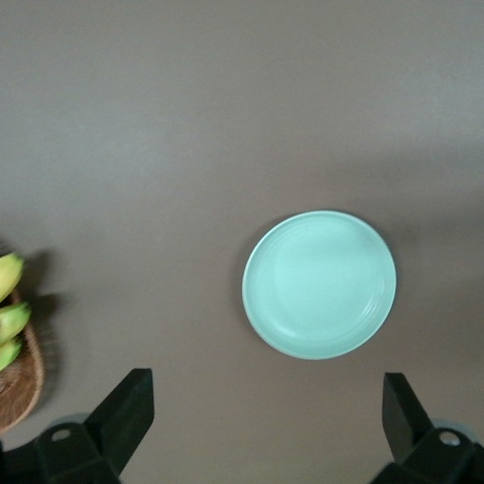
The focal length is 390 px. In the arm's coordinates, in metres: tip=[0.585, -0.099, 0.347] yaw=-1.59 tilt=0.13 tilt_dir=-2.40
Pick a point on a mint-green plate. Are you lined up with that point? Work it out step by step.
Mint-green plate: pixel (318, 287)
Going straight down, the gripper lands at: (260, 248)
Gap right in the picture ≈ 0.075 m
Gap up in the picture ≈ -0.061 m
Picture right, in the arm's axes = (cos(yaw), sin(yaw)) = (cos(-1.59), sin(-1.59)) = (-0.019, -1.000)
Picture up, in the arm's axes = (-sin(yaw), cos(yaw)) = (1.000, -0.019)
Move = gap right * picture right + gap up * picture up = 0.075 * (-0.019, -1.000) + (-0.061) * (1.000, -0.019) = (-0.062, -0.074) m
Target = tip + move = (0.585, -0.099) + (-0.062, -0.074) = (0.523, -0.173) m
Length of the move = sqrt((-0.062)^2 + (-0.074)^2) = 0.097 m
Lined up (within 0.02 m)? 0.097 >= 0.02, so no
